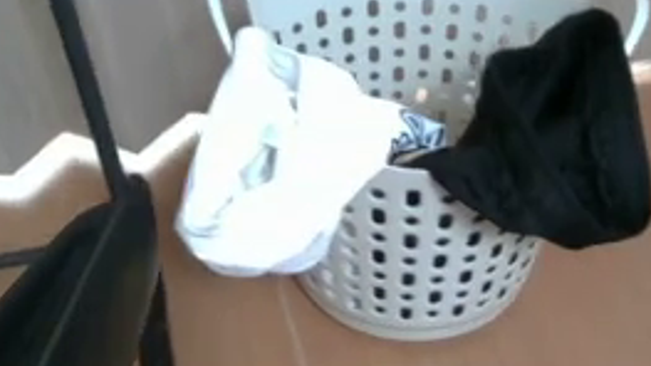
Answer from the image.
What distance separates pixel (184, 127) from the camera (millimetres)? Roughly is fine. 1304 mm
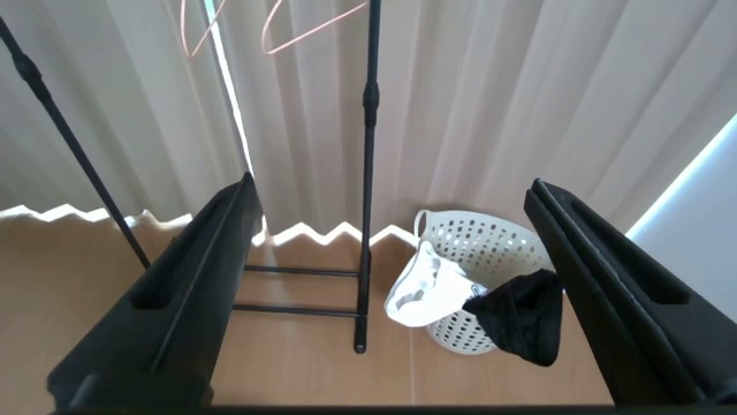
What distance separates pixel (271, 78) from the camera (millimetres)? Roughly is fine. 1050 mm
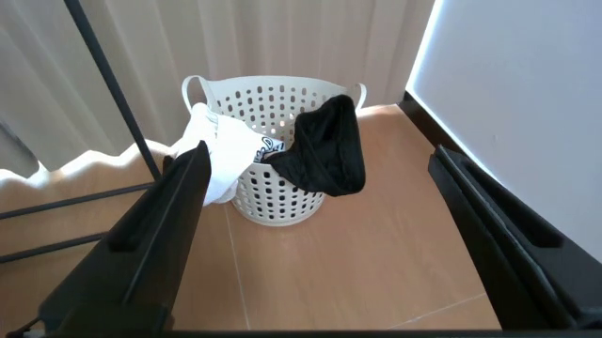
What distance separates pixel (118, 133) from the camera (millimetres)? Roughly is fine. 1057 mm
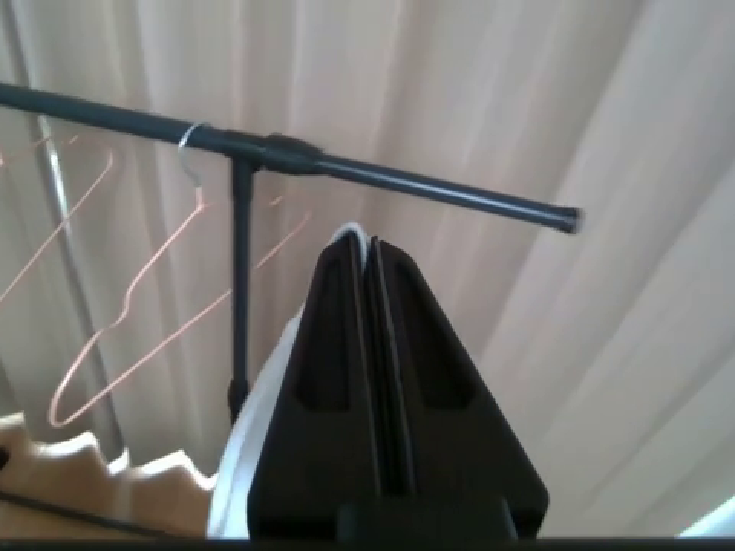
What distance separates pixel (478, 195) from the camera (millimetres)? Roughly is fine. 428 mm
